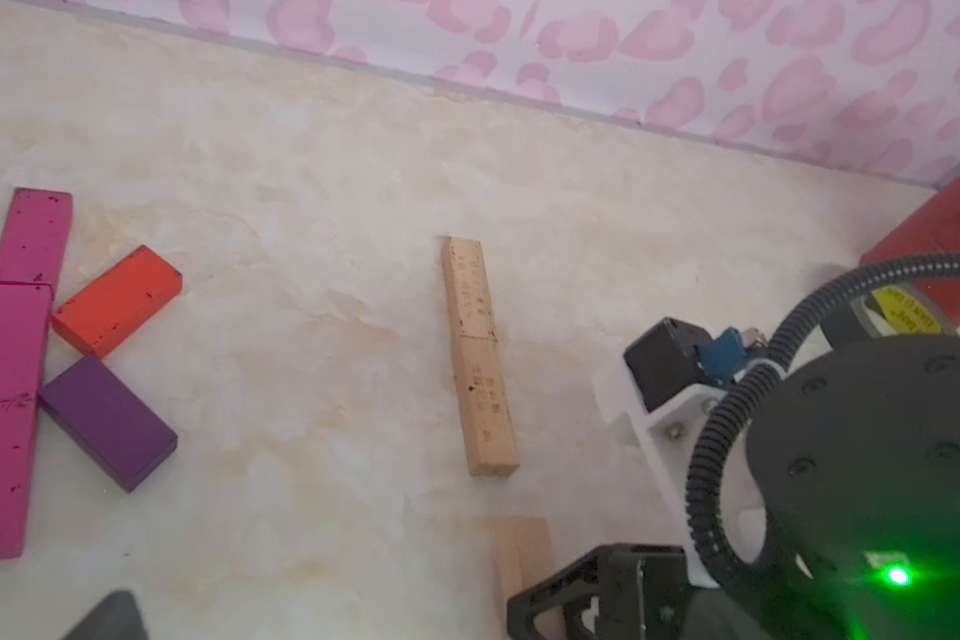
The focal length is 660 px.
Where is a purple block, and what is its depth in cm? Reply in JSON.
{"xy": [107, 420], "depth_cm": 30.4}
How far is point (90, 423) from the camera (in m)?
0.301
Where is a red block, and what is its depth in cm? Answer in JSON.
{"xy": [117, 297], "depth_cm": 34.2}
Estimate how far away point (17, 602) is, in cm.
26.4
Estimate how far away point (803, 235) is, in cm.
60.1
